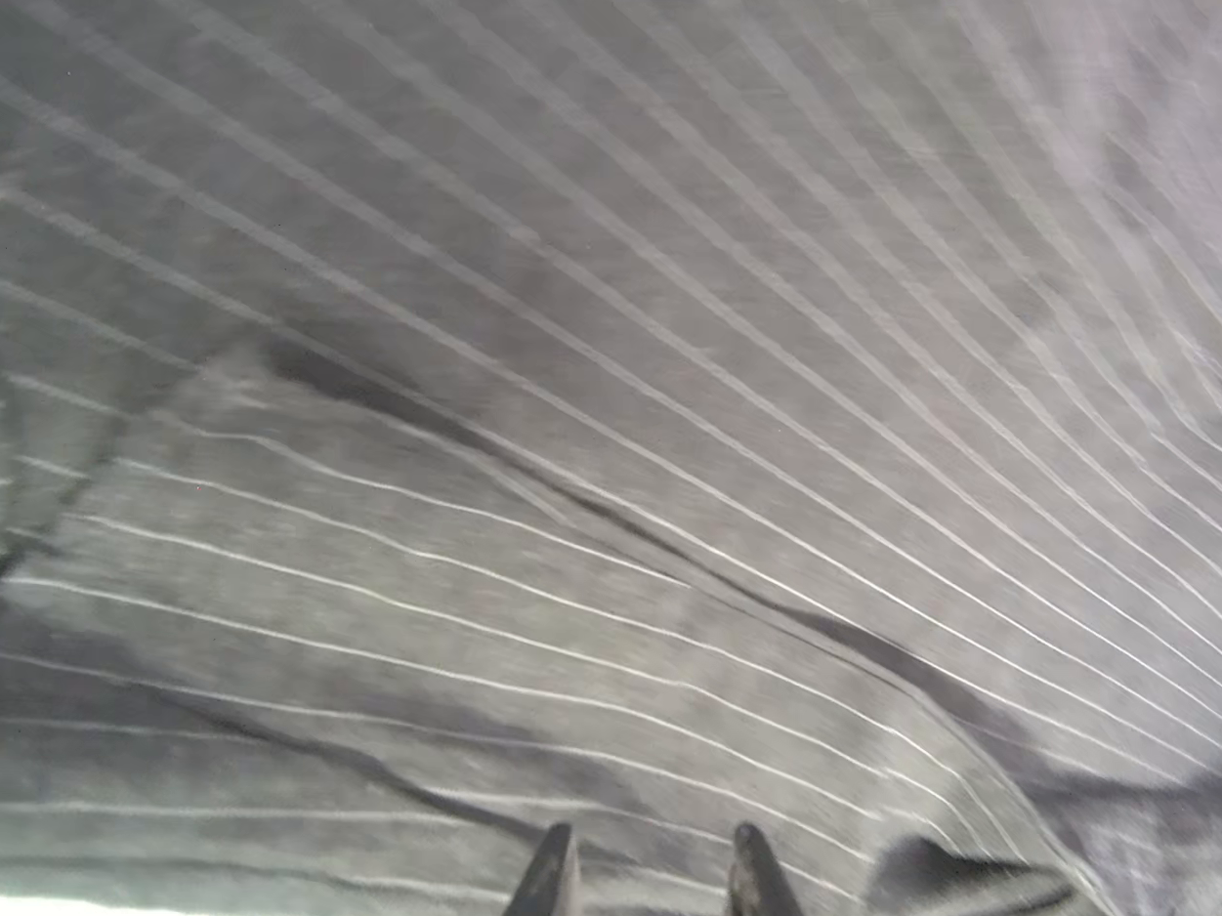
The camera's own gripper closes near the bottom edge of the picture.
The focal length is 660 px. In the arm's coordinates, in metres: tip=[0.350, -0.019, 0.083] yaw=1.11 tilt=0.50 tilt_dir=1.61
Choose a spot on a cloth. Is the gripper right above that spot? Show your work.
Cloth: at (654, 378)
Going straight down, the gripper lands at: (528, 658)
Offset right in the picture ≈ 0.033 m
Offset up in the picture ≈ 0.060 m
Picture right, in the arm's axes = (cos(yaw), sin(yaw)) = (cos(1.11), sin(1.11)) = (0.445, 0.896)
Picture up, in the arm's axes = (-sin(yaw), cos(yaw)) = (-0.896, 0.445)
Move = offset right × picture right + offset up × picture up = 0.033 × (0.445, 0.896) + 0.060 × (-0.896, 0.445) = (-0.039, 0.056) m
Goal = tip + move = (0.350, -0.019) + (-0.039, 0.056) = (0.311, 0.037) m
Distance to move = √((-0.039)² + 0.056²) = 0.068 m
Lined up (within 0.02 m)? 0.068 ≥ 0.02, so no
